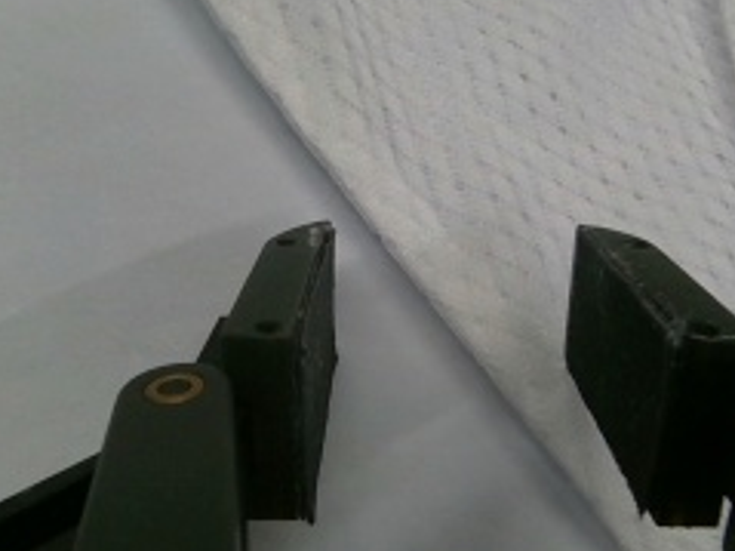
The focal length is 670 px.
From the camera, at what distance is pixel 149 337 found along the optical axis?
109 mm

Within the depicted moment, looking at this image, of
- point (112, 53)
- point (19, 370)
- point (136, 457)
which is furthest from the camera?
point (112, 53)

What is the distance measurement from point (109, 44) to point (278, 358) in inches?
3.29

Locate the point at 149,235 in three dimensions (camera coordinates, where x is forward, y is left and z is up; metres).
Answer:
(0.114, 0.037, 0.007)

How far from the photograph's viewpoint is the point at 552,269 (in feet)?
0.416

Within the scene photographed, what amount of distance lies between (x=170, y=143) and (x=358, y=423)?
0.196 feet

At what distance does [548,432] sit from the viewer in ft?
0.381

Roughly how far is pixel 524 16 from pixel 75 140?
9.5 centimetres

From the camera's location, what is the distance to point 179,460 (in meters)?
0.061

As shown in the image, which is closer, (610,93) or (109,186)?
(109,186)

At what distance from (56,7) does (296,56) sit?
0.045 metres

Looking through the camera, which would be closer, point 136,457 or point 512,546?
point 136,457

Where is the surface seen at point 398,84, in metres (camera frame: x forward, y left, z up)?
(0.131, -0.006, 0.038)

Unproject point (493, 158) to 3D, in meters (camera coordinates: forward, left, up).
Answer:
(0.131, -0.025, 0.023)

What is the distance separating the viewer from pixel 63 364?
0.345ft

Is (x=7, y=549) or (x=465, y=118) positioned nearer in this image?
(x=7, y=549)

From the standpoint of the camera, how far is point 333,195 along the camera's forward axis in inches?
4.84

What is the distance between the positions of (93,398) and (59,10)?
73 millimetres

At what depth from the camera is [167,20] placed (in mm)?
129

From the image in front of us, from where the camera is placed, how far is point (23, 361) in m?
0.104

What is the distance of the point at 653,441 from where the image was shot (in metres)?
0.076

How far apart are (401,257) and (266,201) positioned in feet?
0.086

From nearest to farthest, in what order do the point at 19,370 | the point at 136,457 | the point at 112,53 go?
1. the point at 136,457
2. the point at 19,370
3. the point at 112,53
